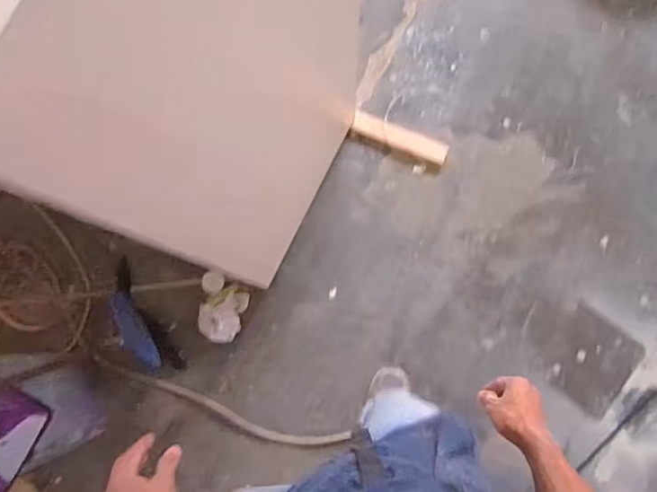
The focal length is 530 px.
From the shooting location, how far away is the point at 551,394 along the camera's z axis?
1.366m

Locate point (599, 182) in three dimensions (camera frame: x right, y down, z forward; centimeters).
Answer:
(75.3, -17.6, 144.7)

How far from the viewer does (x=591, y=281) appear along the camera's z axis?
55.24 inches

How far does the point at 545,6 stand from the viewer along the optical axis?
59.83 inches

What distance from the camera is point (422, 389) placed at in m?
1.389

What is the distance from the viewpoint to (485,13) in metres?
1.531

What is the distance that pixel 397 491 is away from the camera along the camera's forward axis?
490 mm

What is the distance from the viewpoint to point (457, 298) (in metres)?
1.426

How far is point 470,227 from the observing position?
4.728ft

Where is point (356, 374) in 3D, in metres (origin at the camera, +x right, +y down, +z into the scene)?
(0.074, 0.340, 1.400)

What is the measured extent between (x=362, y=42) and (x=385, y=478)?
1.259m

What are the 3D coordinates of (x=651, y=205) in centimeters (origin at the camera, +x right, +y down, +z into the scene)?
(89.9, -11.4, 144.8)

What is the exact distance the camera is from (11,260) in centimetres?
144.9

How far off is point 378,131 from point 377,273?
0.398 meters

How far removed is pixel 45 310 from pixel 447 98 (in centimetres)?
123.2

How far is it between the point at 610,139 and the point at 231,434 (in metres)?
1.313

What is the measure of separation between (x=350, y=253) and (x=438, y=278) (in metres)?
0.247

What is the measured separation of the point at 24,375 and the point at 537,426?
98.1 cm
